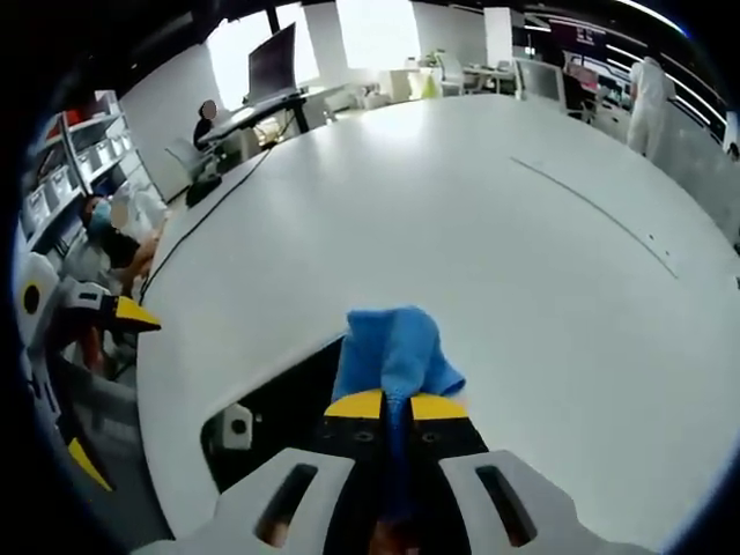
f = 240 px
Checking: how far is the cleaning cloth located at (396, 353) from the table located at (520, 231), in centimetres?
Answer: 17.1 centimetres
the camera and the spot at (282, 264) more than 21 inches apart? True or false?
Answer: false
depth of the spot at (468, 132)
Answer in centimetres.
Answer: 37.6 centimetres
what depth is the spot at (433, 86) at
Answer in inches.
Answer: 107.7 inches
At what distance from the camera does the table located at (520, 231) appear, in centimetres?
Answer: 20.1 centimetres
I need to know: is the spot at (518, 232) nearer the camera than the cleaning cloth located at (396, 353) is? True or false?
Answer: false
